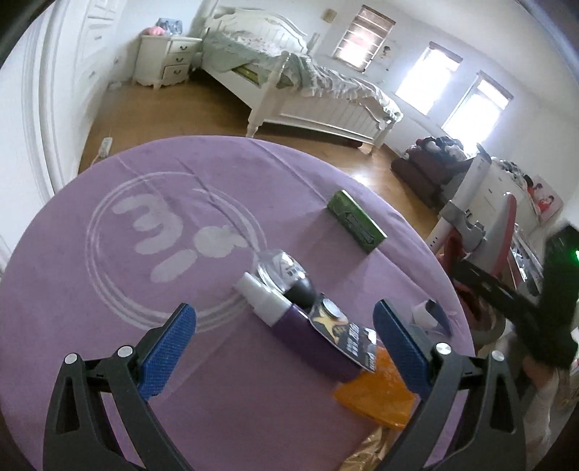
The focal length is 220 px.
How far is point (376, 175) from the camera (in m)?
2.180
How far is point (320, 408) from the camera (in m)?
0.125
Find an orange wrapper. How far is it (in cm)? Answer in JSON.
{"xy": [380, 395], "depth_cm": 12.4}
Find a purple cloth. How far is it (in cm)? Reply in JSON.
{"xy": [109, 290], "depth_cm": 11.1}
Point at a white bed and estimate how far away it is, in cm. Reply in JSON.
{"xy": [308, 91], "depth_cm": 131.9}
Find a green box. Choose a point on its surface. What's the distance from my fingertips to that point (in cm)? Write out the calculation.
Where the fingertips would meet: pixel (283, 300), depth ≈ 13.1 cm
Green box: pixel (356, 221), depth ≈ 25.7 cm
Forward = object depth - fingertip depth = 25.7 - 13.1 = 12.6 cm
Right of the fingertips ≈ 8.7 cm
Down from the fingertips ≈ -6.0 cm
Total distance = √(forward² + right² + down²) = √(12.6² + 8.7² + (-6.0)²) = 16.4 cm
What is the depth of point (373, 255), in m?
0.257
